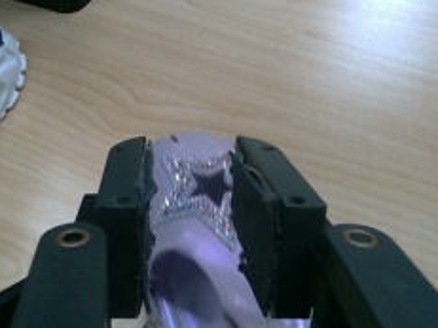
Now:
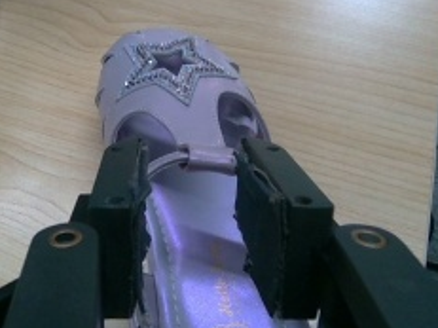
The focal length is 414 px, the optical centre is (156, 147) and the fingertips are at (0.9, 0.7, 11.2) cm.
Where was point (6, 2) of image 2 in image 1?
[34, 72]
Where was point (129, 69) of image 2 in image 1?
[167, 189]
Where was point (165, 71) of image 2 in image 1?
[207, 199]
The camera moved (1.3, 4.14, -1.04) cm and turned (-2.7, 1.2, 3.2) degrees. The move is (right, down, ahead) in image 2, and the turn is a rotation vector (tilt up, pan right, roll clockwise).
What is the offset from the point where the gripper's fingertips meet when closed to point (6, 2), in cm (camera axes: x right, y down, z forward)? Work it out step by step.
Same point in image 1: (34, 72)
Lens distortion: small
With the camera's turn undone = (34, 72) rotated by (2.7, -1.2, -3.2) degrees = (19, 58)
Shift in y = 58 - 2 = 56 px
Pixels from centre = 58 - 147 = -89 px
Depth = (focal length * move down - pixels from centre * move ahead) / shift = (414 * 4.14 - (-89) * (-1.04)) / 56 = (1713.96 - 92.56) / 56 = 1621.4 / 56 = 29.0 cm
Right of the camera = (x - centre x) * depth / focal length = (6 - 156) * 29.0 / 414 = -10.5 cm
Down from the camera = (y - centre y) * depth / focal length = (2 - 147) * 29.0 / 414 = -10.2 cm
Offset = (right, down, depth) - fingertips = (-10.5, -10.2, 29.0) - (0.9, 0.7, 11.2) = (-11.4, -10.9, 17.8) cm
Would closing now pinch that exact spot? no
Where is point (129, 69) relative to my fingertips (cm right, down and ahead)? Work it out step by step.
Same point in image 1: (167, 189)
Lens distortion: small
With the camera's turn undone = (167, 189) rotated by (2.7, -1.2, -3.2) degrees = (160, 169)
Shift in y = 169 - 69 = 100 px
Pixels from centre = 169 - 147 = 22 px
Depth = (focal length * move down - pixels from centre * move ahead) / shift = (414 * 4.14 - 22 * (-1.04)) / 100 = (1713.96 - (-22.88)) / 100 = 1736.84 / 100 = 17.4 cm
Right of the camera = (x - centre x) * depth / focal length = (129 - 156) * 17.4 / 414 = -1.1 cm
Down from the camera = (y - centre y) * depth / focal length = (69 - 147) * 17.4 / 414 = -3.3 cm
Offset = (right, down, depth) - fingertips = (-1.1, -3.3, 17.4) - (0.9, 0.7, 11.2) = (-2.0, -4.0, 6.2) cm
Would closing now pinch that exact spot? no
